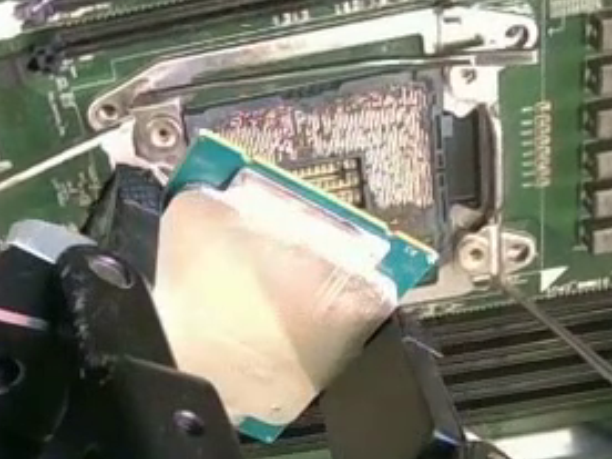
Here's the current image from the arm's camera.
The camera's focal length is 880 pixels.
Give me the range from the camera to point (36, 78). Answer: 202mm
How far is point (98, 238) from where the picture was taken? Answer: 128mm
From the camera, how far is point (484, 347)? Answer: 246mm
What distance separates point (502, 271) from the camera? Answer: 236mm
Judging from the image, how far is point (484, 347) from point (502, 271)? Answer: 24mm
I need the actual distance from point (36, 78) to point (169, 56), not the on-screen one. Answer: 31mm
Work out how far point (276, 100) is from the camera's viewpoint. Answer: 207mm
